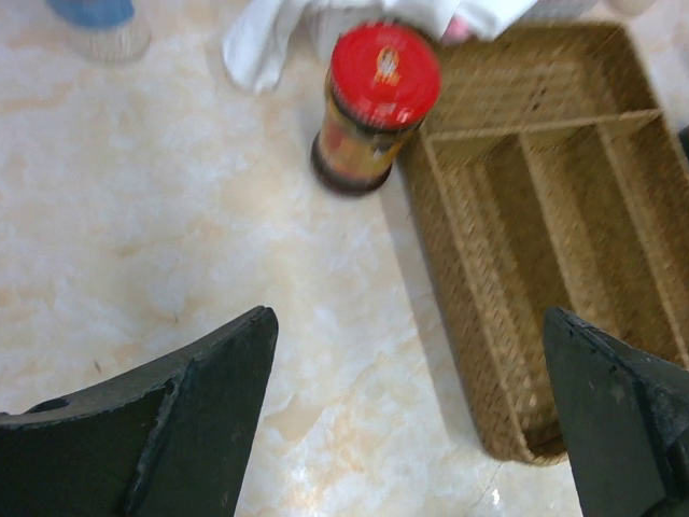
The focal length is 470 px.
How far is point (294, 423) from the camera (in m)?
0.335
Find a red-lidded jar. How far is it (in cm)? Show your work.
Position in the image: (384, 70)
Edges: (327, 98), (422, 120)
Apparent size = √((422 − 327)² + (120 − 98)²) = 98 px
True size ≈ 5.8 cm
Depth = focal length × true size / apparent size = 470 × 5.8 / 98 = 27.8 cm
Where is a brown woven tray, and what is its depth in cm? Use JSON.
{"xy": [626, 237], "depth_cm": 40.7}
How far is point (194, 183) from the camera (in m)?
0.357
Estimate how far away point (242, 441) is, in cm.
12.0
